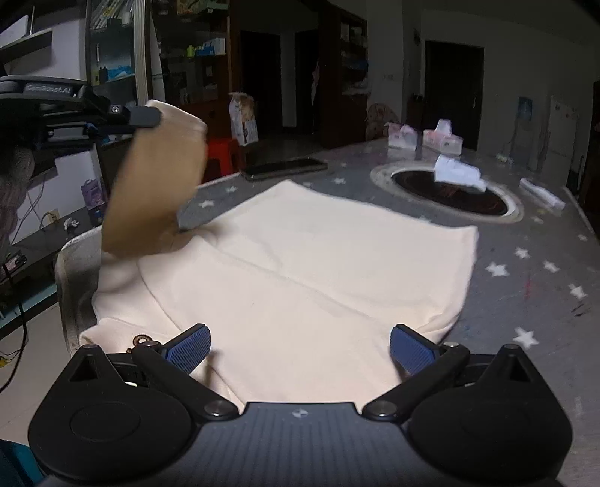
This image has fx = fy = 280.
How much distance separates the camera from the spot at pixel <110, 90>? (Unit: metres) 1.115 m
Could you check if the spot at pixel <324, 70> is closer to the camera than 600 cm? yes
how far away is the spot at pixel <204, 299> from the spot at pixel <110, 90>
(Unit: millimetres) 1716 mm
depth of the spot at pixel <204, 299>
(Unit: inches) 8.0 in
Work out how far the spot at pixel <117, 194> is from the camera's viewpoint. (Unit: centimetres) 19.2 cm
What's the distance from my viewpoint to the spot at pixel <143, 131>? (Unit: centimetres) 16.6 cm
